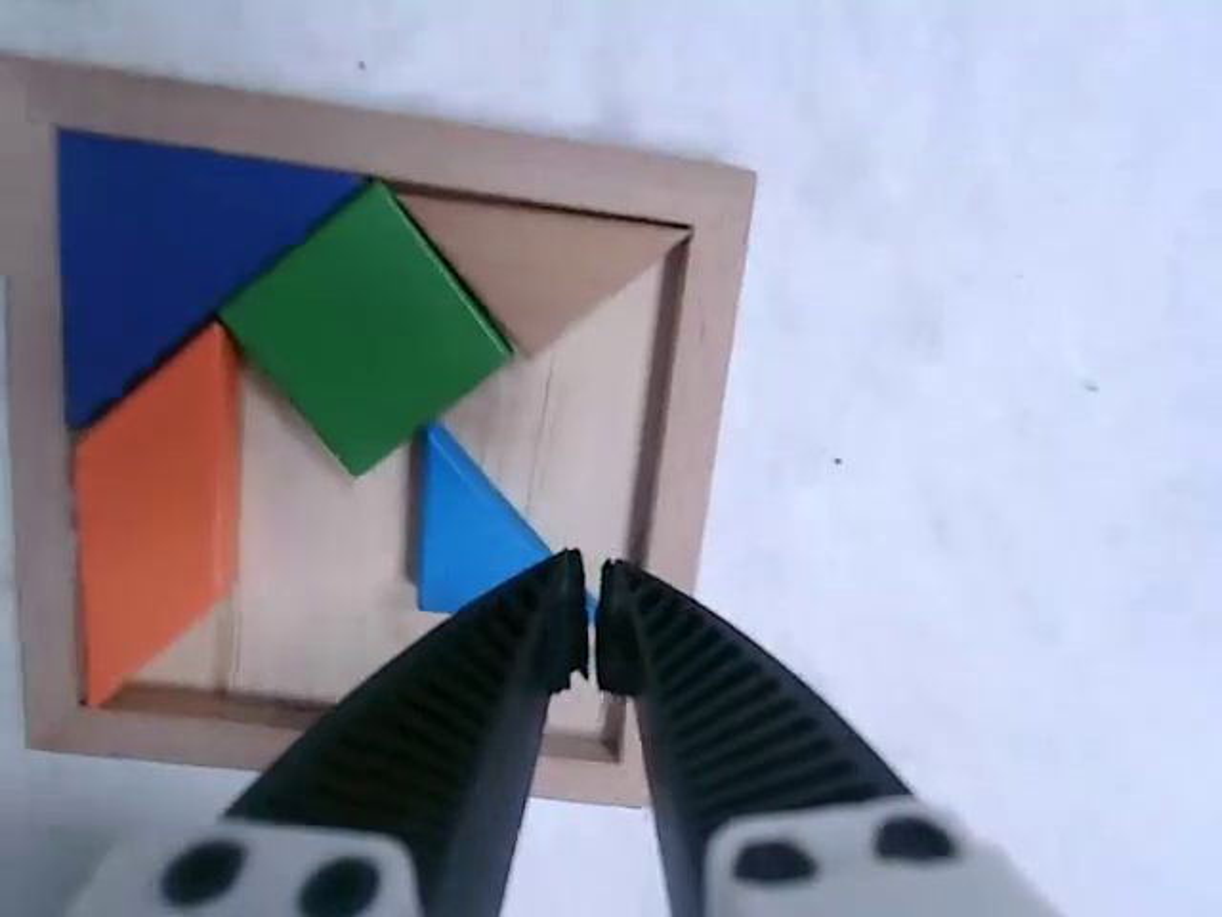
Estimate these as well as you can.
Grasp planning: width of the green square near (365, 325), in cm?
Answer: 3.5 centimetres
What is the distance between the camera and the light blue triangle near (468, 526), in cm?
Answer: 15.9 centimetres
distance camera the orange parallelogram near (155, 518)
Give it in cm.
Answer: 15.2 centimetres
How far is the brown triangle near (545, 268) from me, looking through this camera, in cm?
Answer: 14.5 centimetres
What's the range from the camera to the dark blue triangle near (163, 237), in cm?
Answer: 14.1 centimetres
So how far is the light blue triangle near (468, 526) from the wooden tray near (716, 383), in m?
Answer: 0.052 metres
